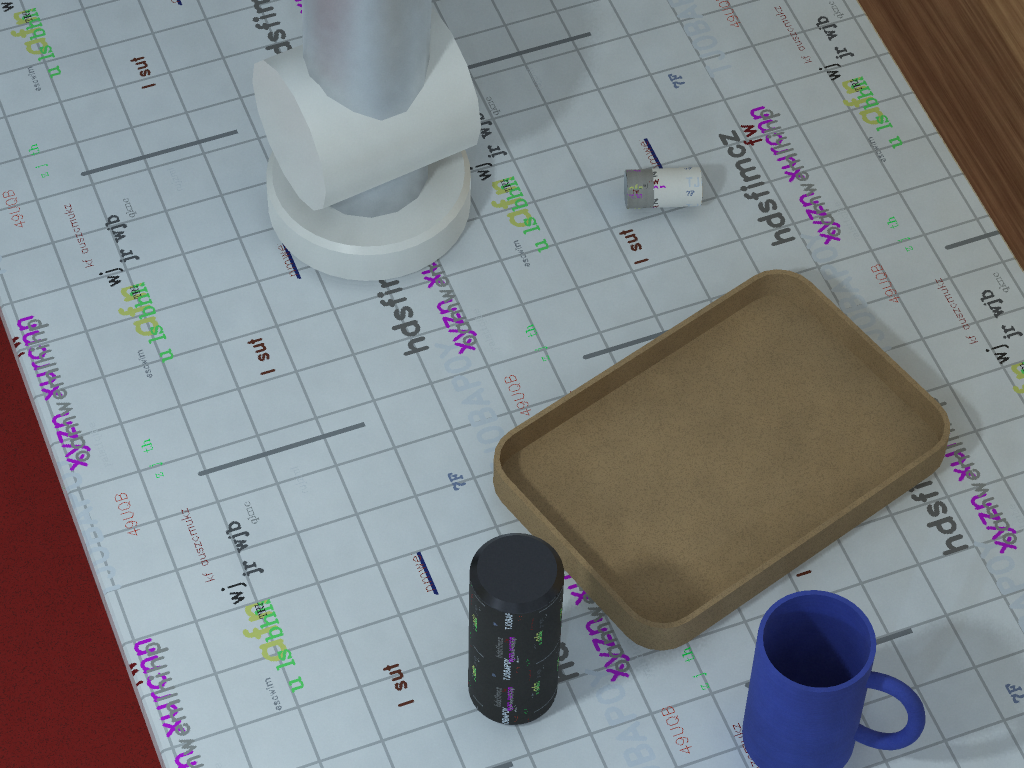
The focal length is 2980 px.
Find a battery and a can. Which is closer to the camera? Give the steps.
Battery: at (663, 187), depth ≈ 196.9 cm
Can: at (514, 627), depth ≈ 166.2 cm
Comparison: 166.2 < 196.9
Closer: can
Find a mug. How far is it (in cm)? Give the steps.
Pixel: (819, 658)
Endpoints: (750, 678), (896, 678)
Apparent span = 896 - 750 = 146 px
True span ≈ 8.2 cm
Depth = focal length · true span / apparent span = 2980 · 8.2 / 146 = 167.4 cm
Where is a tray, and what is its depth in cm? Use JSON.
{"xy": [719, 457], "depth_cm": 186.7}
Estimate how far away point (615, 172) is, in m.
2.006
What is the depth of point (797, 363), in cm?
191.1
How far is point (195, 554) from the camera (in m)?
1.822
